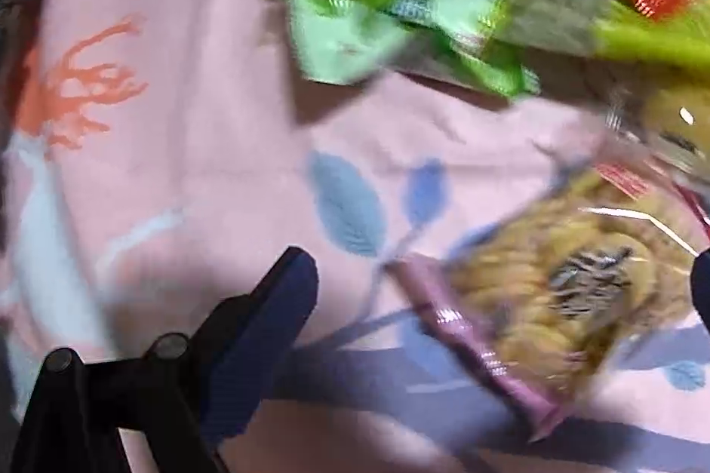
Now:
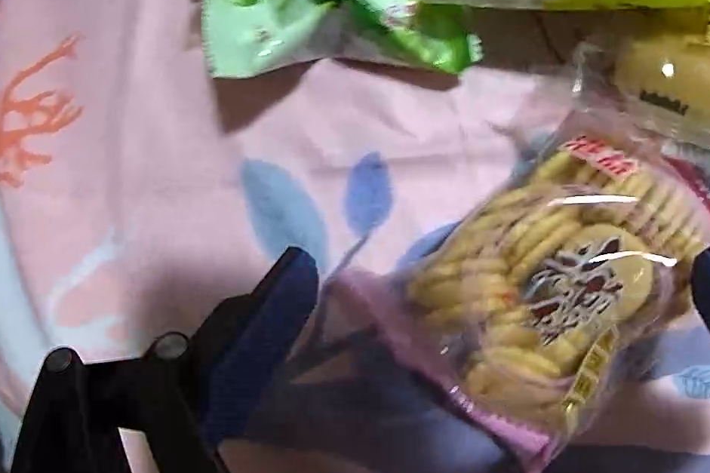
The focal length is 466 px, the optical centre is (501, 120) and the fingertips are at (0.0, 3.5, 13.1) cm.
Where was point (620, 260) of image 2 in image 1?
[631, 263]
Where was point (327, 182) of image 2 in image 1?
[390, 180]
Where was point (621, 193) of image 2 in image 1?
[637, 210]
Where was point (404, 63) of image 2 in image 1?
[466, 85]
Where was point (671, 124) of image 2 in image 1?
[682, 158]
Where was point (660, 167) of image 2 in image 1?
[671, 192]
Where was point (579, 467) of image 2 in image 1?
[578, 437]
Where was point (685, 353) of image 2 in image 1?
[675, 348]
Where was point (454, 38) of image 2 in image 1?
[510, 69]
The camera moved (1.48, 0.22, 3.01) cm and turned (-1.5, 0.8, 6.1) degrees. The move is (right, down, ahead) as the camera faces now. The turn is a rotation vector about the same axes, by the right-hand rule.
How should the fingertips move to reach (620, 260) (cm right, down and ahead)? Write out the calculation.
In image 1: (631, 263)
Lens distortion: too large to triangulate
Depth ≈ 11.0 cm
Right of the camera ≈ 3.0 cm
Down from the camera ≈ 3.5 cm
Offset = (right, down, depth) - fingertips = (3.0, 3.5, 11.0) - (0.0, 3.5, 13.1) = (3.0, 0.0, -2.1) cm
Between the fingers? maybe
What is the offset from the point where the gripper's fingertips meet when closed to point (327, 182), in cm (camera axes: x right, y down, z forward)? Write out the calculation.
In image 1: (390, 180)
Lens distortion: too large to triangulate
Depth ≈ 14.6 cm
Right of the camera ≈ -5.8 cm
Down from the camera ≈ 2.1 cm
Offset = (right, down, depth) - fingertips = (-5.8, 2.1, 14.6) - (0.0, 3.5, 13.1) = (-5.8, -1.4, 1.5) cm
Between the fingers? no
